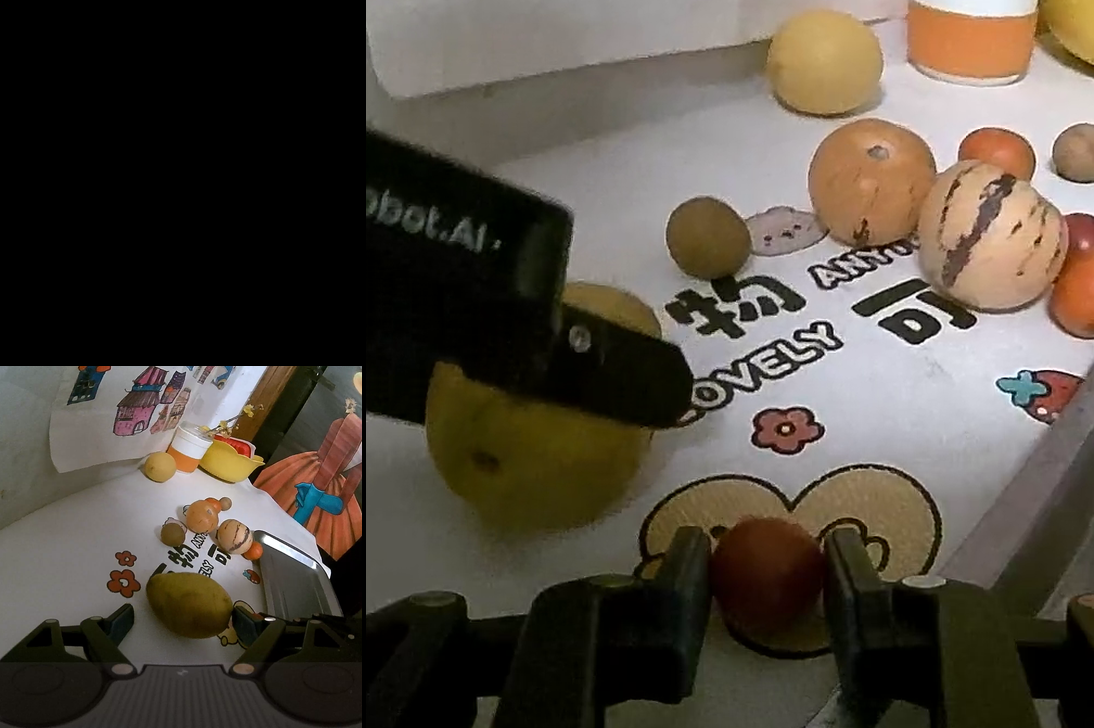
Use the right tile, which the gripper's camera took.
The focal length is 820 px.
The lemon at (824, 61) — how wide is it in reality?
5.9 centimeters
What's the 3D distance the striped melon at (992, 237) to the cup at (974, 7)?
25.9 centimeters
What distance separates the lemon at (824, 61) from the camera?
38.6 centimeters
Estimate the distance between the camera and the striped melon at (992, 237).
23.8 centimeters
